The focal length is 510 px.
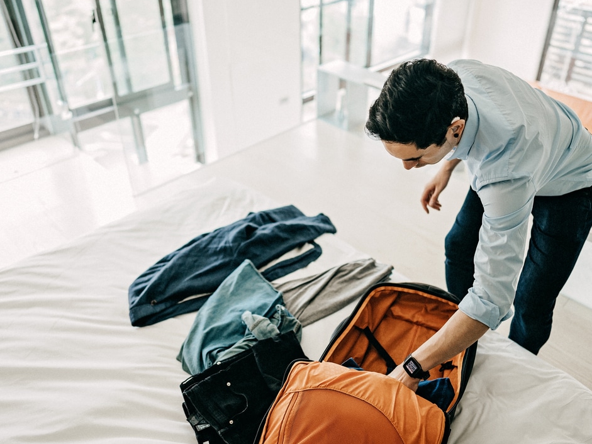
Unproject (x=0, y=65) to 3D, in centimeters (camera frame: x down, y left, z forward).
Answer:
(-94, 177, 311)

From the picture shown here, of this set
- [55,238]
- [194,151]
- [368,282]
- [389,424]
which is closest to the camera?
[389,424]

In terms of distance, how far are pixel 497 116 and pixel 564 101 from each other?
2.51 m

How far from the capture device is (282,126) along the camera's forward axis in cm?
353

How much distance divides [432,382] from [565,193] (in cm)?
59

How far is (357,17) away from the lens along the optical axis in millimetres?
3873

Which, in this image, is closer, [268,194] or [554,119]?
[554,119]

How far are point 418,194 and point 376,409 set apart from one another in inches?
71.4

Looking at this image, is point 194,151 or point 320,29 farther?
point 320,29

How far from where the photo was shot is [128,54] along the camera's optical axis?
2646 millimetres

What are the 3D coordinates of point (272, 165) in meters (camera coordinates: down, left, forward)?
(-0.33, 0.14, 2.94)

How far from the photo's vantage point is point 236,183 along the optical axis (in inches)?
83.4

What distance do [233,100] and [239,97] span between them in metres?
0.05

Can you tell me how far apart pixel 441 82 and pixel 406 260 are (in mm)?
1404

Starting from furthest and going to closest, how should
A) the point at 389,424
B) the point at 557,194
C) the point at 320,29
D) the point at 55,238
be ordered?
the point at 320,29, the point at 55,238, the point at 557,194, the point at 389,424

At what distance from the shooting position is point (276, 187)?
9.05ft

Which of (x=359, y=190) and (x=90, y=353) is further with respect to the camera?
(x=359, y=190)

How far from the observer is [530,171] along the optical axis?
39.5 inches

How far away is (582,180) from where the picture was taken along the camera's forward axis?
1.24 meters

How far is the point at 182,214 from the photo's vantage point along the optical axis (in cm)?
194

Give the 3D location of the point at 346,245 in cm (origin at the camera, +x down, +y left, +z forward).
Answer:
(8, -18, 181)

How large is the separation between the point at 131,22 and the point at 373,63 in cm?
216

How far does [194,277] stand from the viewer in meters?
1.62
